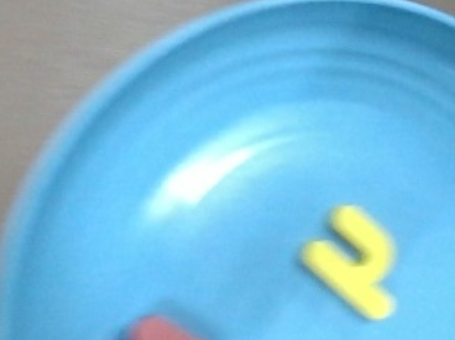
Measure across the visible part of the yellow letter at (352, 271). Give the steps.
Physical size ≈ 2.5 cm
Edge pixels: (334, 292), (387, 233)
Apparent size = √((387 − 334)² + (292 − 233)²) = 79 px
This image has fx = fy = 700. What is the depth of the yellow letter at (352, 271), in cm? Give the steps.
Distance = focal length × physical size ÷ apparent size = 700 × 2.5 ÷ 79 = 22.2 cm
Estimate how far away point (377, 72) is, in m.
0.223
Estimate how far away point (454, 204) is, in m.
0.233
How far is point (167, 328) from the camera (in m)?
0.203
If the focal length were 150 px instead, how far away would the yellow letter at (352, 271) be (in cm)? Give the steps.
Distance = focal length × physical size ÷ apparent size = 150 × 2.5 ÷ 79 = 4.7 cm
